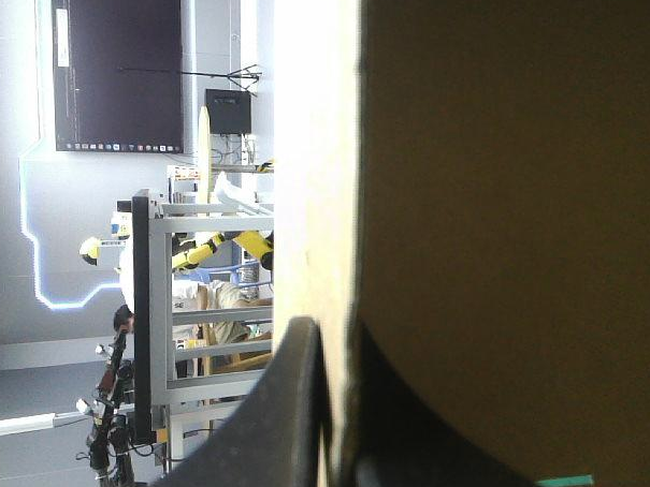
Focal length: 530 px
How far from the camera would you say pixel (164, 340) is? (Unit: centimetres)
108
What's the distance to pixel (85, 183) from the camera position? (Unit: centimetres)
223
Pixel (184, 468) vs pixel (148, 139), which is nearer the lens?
pixel (184, 468)
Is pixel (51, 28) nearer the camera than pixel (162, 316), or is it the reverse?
pixel (162, 316)
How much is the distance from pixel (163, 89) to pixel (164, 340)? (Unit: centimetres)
155
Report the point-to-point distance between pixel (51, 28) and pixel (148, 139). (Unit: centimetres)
55
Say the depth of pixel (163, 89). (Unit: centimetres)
230
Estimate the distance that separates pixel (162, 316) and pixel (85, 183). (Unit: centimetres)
140
